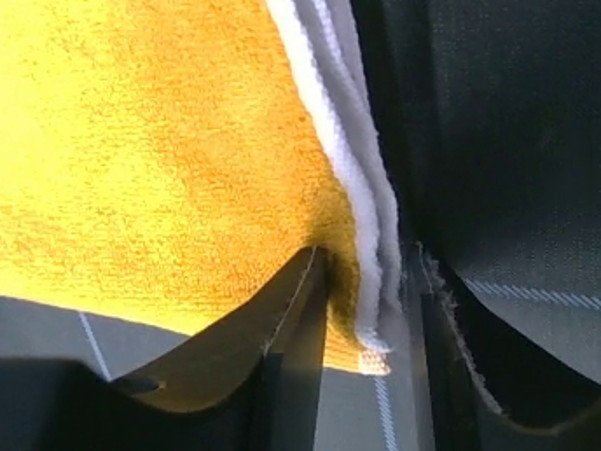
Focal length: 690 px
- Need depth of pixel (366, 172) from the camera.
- 13 cm.
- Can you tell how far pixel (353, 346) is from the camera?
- 16 cm.
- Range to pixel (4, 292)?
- 22 cm.
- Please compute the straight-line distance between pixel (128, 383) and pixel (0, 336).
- 21 cm.
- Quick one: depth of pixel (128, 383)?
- 8 cm.
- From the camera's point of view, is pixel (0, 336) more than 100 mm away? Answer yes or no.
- Yes.
